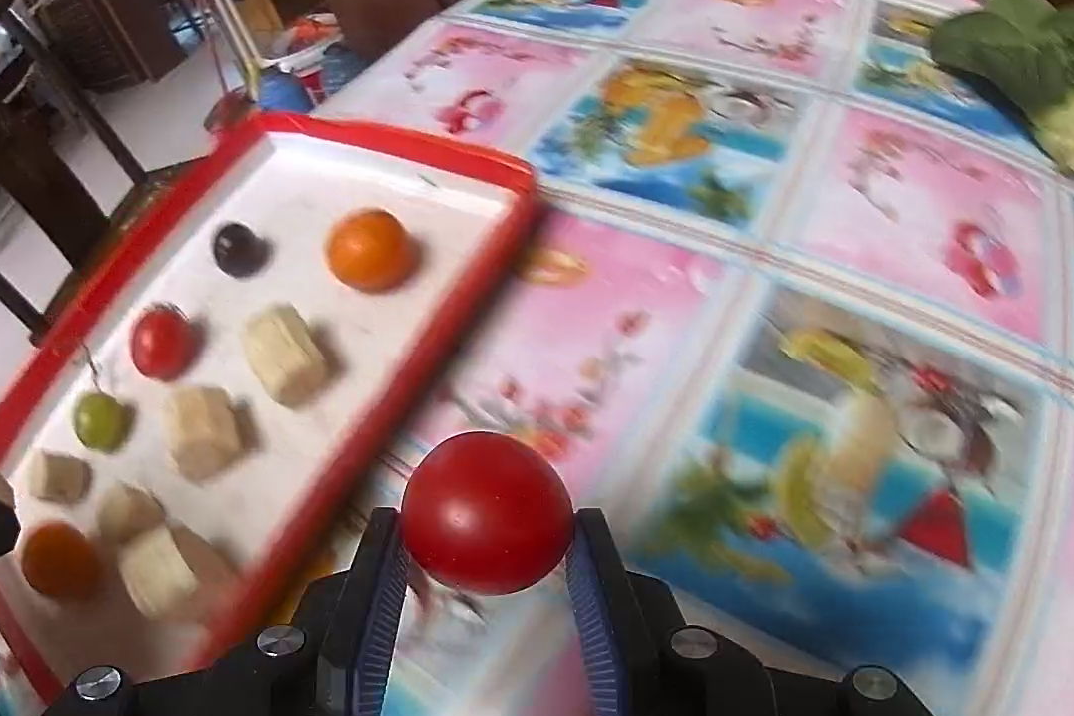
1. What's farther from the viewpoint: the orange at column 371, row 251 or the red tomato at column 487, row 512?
The orange.
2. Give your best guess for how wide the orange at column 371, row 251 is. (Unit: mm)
35mm.
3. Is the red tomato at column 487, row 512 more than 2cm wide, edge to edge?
Yep.
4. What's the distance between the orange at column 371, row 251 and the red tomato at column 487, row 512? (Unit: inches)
6.4in.
